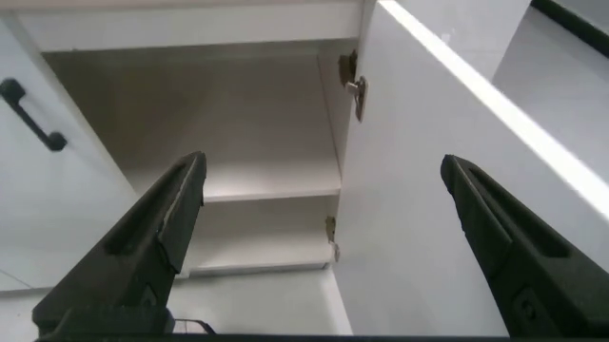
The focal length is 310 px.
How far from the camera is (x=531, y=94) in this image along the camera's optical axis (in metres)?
1.380

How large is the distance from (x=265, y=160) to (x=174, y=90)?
0.325 m

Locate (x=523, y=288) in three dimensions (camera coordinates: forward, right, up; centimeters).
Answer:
(7.8, 5.6, -3.0)

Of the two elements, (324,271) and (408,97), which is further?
(324,271)

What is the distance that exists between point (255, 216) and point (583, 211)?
0.754 metres

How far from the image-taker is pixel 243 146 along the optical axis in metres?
0.649

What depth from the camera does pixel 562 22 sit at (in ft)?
5.376

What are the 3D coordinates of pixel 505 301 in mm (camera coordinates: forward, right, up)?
(85, 56, -37)

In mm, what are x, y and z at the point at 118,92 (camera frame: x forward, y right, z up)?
(757, -446, 185)

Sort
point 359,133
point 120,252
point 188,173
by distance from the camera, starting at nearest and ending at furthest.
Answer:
point 120,252
point 188,173
point 359,133

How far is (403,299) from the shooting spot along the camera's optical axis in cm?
38.5

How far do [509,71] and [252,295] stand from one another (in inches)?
59.94

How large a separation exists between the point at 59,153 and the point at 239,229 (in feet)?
1.476

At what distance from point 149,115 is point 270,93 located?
0.922ft

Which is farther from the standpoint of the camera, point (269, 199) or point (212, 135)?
point (269, 199)

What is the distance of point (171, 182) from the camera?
102 mm

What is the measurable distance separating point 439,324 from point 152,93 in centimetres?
75.1

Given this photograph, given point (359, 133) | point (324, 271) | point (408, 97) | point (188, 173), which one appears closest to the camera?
point (188, 173)

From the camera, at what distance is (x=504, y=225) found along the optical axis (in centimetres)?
8.6

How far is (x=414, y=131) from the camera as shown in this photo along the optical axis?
0.287 metres

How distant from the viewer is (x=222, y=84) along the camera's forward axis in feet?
2.555

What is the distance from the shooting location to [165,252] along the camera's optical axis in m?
0.085

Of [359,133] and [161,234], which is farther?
[359,133]
